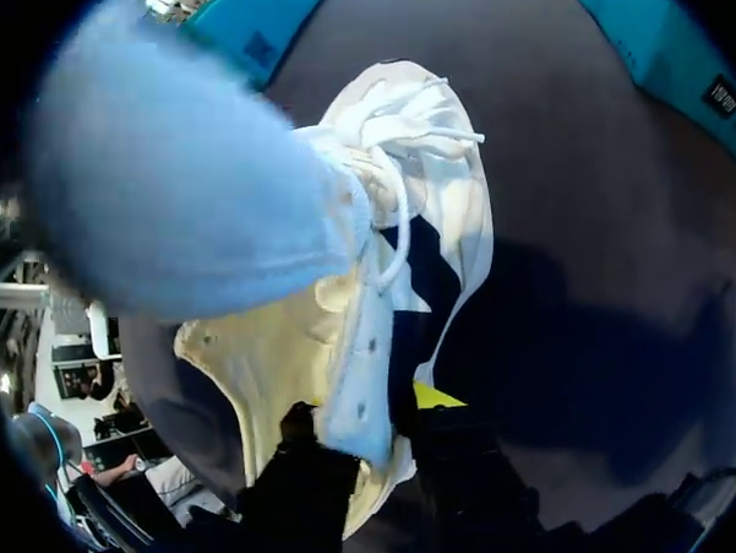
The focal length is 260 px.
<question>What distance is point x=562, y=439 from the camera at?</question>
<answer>about 112 mm</answer>
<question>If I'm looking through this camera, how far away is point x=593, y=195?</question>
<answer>about 115 mm</answer>
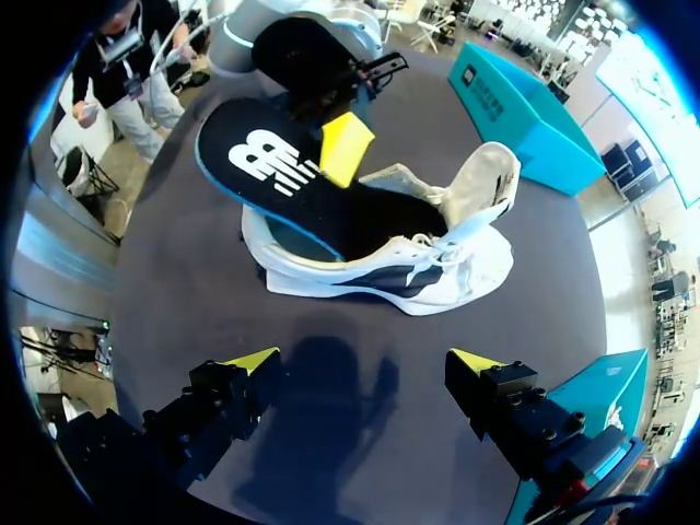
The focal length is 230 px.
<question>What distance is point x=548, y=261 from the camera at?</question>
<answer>about 313 mm</answer>
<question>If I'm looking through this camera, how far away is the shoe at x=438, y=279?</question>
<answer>about 207 mm</answer>
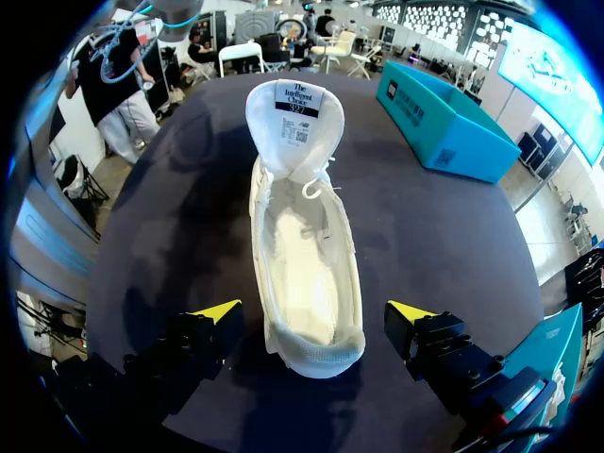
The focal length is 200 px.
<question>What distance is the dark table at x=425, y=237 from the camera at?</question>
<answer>about 269 mm</answer>
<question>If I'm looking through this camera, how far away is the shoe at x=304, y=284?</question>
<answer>about 206 mm</answer>
